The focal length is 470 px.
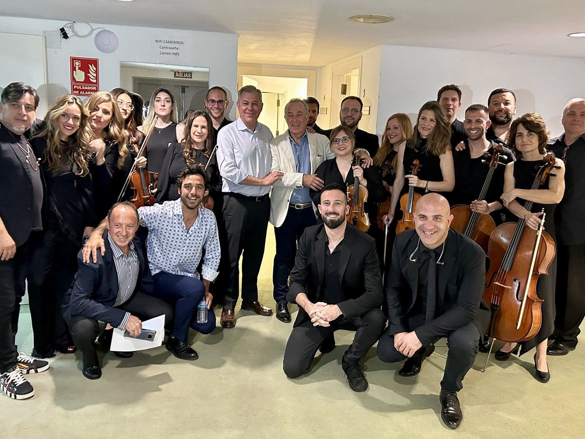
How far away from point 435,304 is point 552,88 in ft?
11.8

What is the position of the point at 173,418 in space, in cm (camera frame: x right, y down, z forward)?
(-57, 95, 230)

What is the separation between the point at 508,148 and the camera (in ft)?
10.1

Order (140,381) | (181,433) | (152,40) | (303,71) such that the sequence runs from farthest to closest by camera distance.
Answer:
(303,71) > (152,40) > (140,381) > (181,433)

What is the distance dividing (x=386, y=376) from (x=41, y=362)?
6.40ft

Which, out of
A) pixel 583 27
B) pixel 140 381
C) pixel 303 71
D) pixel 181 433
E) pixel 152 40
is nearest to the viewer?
pixel 181 433

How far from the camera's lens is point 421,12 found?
10.5ft

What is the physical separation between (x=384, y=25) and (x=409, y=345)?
255 cm

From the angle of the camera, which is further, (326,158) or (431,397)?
(326,158)

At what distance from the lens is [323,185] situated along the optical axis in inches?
128

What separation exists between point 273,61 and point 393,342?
5.14m

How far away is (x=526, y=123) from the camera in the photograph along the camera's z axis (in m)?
2.75

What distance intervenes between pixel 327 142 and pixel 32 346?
2.36 metres

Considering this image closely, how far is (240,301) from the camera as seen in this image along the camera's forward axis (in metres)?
3.85

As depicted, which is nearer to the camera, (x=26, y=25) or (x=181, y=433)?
(x=181, y=433)

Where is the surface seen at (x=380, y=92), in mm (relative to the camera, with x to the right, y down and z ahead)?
(883, -1273, 4726)

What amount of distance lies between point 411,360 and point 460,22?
2443 mm

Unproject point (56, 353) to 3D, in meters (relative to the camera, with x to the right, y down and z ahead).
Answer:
(-1.40, 0.80, 2.83)

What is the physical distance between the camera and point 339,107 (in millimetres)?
6497

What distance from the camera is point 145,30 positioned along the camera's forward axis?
417cm

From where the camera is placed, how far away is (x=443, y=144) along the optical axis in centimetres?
307

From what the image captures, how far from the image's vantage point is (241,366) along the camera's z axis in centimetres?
281

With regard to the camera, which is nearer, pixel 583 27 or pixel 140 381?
pixel 140 381
